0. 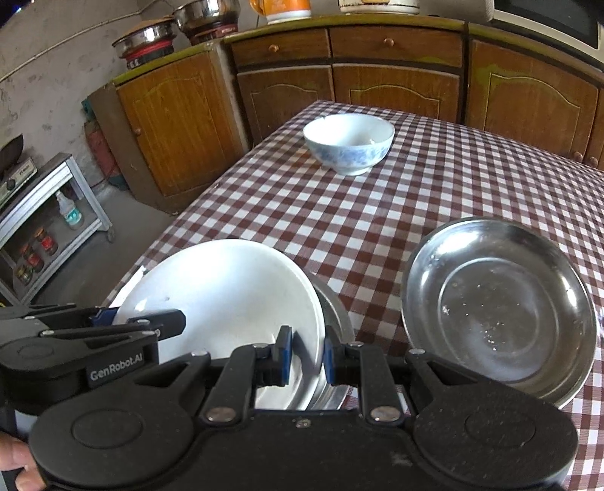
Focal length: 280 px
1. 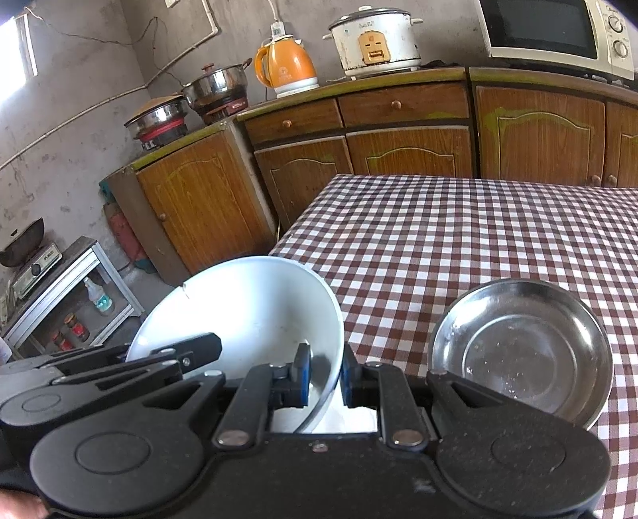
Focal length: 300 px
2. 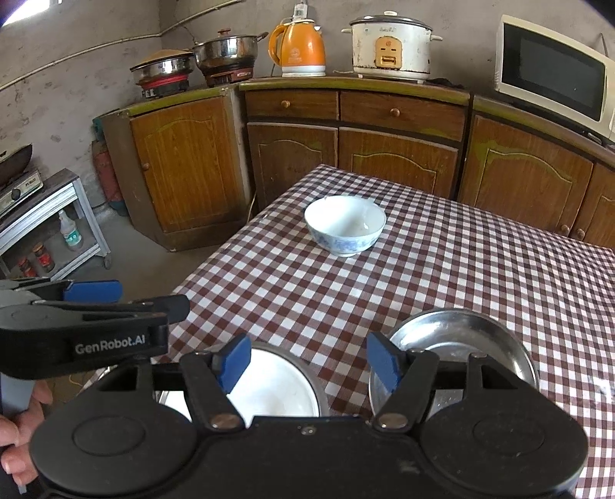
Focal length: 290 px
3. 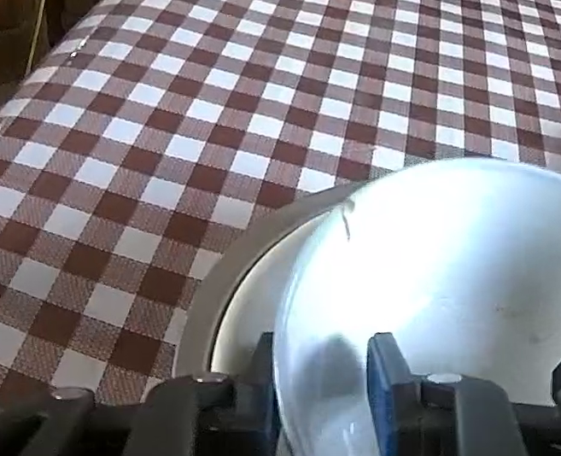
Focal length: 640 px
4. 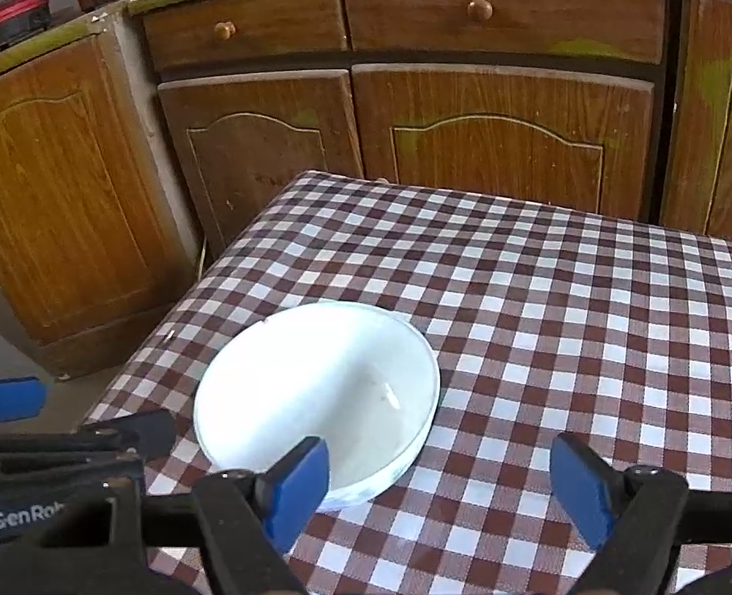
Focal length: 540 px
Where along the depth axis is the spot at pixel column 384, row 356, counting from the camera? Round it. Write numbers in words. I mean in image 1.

thirteen inches

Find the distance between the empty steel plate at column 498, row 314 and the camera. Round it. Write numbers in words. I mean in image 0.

eight inches

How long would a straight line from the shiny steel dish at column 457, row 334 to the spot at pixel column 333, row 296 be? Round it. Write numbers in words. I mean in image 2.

seven inches

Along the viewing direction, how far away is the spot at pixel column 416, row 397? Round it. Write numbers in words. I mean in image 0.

three inches

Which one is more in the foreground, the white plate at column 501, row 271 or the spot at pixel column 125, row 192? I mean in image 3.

the white plate at column 501, row 271

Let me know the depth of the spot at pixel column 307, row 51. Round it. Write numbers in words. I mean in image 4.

twenty-six inches

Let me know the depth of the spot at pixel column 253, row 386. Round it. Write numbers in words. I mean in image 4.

twelve inches

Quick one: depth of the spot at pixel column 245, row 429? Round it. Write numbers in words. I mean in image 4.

eleven inches

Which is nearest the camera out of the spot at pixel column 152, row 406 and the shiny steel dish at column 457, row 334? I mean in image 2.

the spot at pixel column 152, row 406

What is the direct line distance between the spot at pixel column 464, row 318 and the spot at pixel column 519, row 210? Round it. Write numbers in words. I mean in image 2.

twenty-one inches

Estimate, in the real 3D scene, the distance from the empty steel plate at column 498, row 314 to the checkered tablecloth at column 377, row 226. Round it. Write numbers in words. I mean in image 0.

seven inches

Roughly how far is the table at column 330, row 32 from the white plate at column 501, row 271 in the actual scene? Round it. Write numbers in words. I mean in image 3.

ten inches

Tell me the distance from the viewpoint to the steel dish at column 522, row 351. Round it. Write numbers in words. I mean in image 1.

ten inches

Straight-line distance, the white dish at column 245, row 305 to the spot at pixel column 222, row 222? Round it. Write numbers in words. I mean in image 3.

three inches

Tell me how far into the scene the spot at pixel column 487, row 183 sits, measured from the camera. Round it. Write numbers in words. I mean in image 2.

twenty-five inches

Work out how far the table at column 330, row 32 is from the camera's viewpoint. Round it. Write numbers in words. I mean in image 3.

fifteen inches

